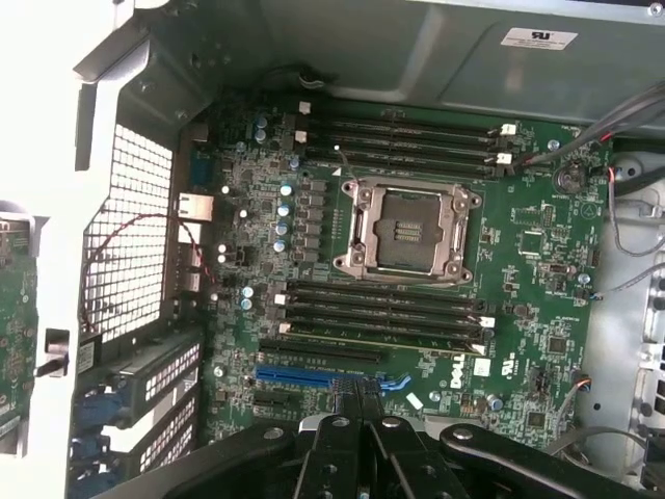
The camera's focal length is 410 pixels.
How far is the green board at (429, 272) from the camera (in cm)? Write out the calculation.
True size ≈ 28.2 cm
Edges: (215, 269), (594, 275)
Size in pixels = √((594 - 215)² + (275 - 269)²) = 379 px
Distance from the camera = focal length × true size / size in pixels = 410 × 28.2 / 379 = 30.5 cm
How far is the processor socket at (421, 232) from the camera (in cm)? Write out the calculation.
True size ≈ 8.3 cm
Edges: (350, 226), (464, 237)
Size in pixels = √((464 - 350)² + (237 - 226)²) = 115 px
Distance from the camera = focal length × true size / size in pixels = 410 × 8.3 / 115 = 29.6 cm
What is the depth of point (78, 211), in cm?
16.4
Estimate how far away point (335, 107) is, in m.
0.300
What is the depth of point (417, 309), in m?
0.302
